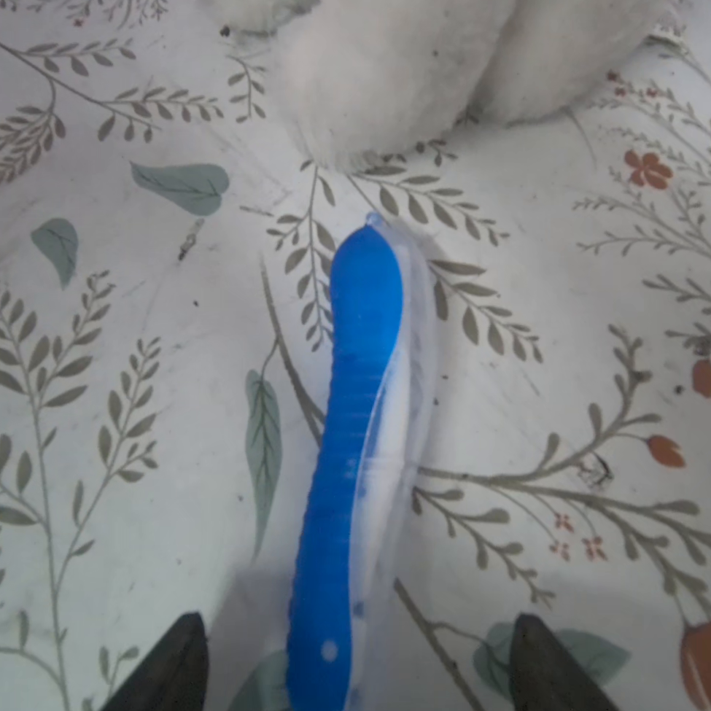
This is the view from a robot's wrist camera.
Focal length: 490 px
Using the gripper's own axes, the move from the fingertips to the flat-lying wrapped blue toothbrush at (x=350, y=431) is 2 millimeters left, 32 millimeters up and 22 millimeters forward.
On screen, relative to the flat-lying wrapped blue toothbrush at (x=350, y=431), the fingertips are lower.
